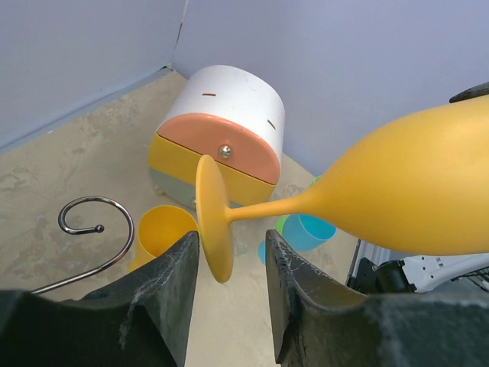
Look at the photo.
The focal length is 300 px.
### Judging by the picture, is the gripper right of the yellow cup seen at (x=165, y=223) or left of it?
right

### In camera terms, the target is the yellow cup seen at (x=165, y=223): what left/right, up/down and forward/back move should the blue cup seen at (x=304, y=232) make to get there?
left by 22.1 cm, then up by 2.4 cm, then back by 6.5 cm

